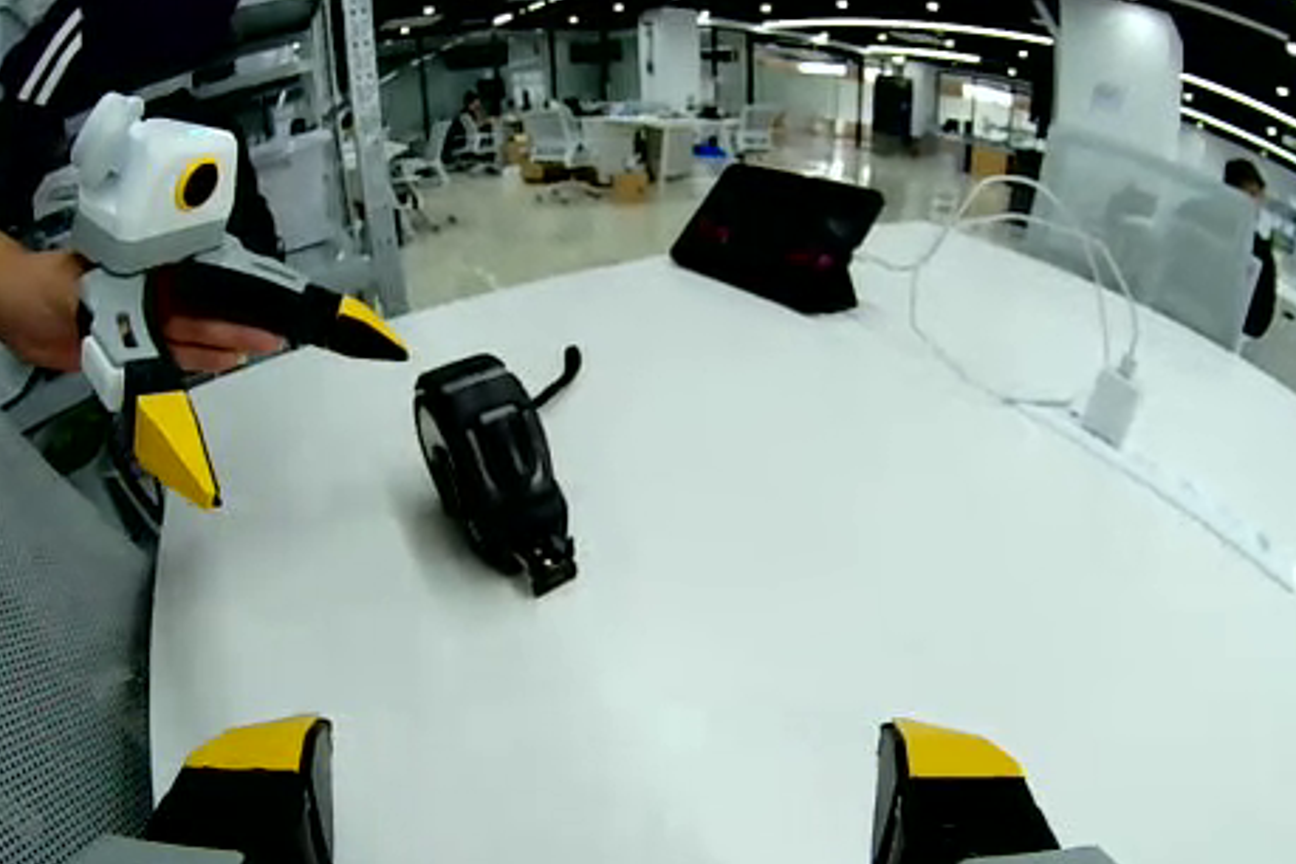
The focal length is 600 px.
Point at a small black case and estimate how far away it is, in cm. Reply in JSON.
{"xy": [489, 458], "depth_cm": 25.0}
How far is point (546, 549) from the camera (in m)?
0.264
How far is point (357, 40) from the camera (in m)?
0.732
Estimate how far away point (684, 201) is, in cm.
417.7
